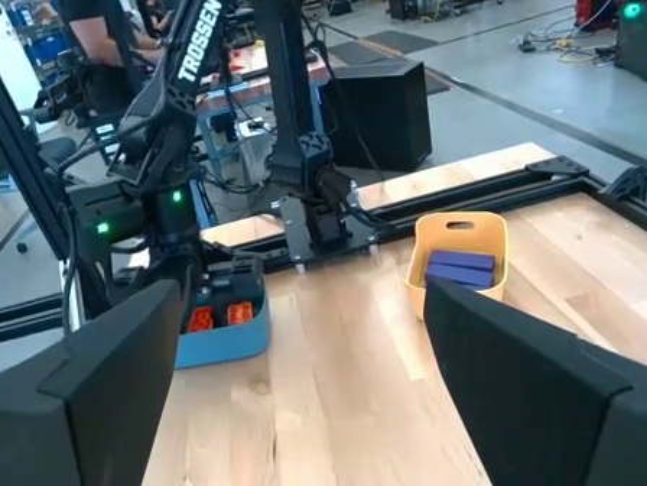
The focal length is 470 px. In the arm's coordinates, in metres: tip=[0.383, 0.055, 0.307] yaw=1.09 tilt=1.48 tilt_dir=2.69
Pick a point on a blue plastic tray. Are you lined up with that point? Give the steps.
Blue plastic tray: at (224, 333)
Where the gripper would land if lowered vertically: below the picture
Gap right in the picture ≈ -0.129 m
Gap up in the picture ≈ 0.325 m
Picture right, in the arm's axes = (cos(yaw), sin(yaw)) = (cos(1.09), sin(1.09)) = (0.462, 0.887)
Picture up, in the arm's axes = (-sin(yaw), cos(yaw)) = (-0.887, 0.462)
Move = gap right × picture right + gap up × picture up = -0.129 × (0.462, 0.887) + 0.325 × (-0.887, 0.462) = (-0.348, 0.036) m
New position = tip + move = (0.383, 0.055) + (-0.348, 0.036) = (0.035, 0.091) m
Distance to move = √((-0.348)² + 0.036²) = 0.350 m
Lined up (within 0.02 m)? 0.350 ≥ 0.02, so no
